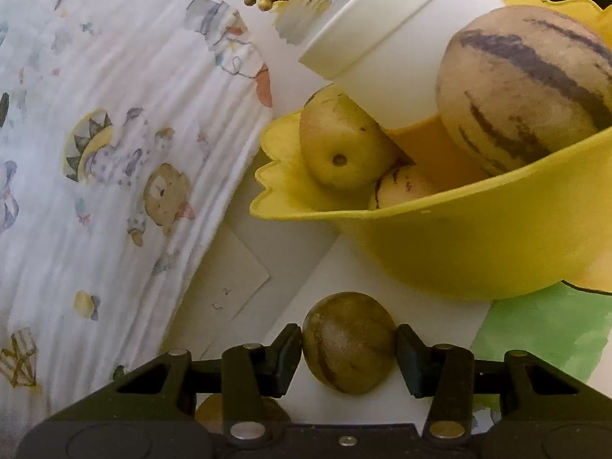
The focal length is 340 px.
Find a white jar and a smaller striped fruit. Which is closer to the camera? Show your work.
White jar: at (390, 47), depth ≈ 9.0 cm
Smaller striped fruit: at (350, 342), depth ≈ 12.9 cm
Compare the depths: 9.0 < 12.9
Closer: white jar
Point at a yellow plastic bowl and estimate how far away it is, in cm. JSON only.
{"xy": [481, 247], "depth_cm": 9.6}
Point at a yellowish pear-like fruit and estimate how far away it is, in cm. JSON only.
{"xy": [340, 142], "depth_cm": 15.3}
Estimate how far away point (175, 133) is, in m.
0.147
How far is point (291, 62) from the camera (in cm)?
18.8
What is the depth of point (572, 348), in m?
0.113
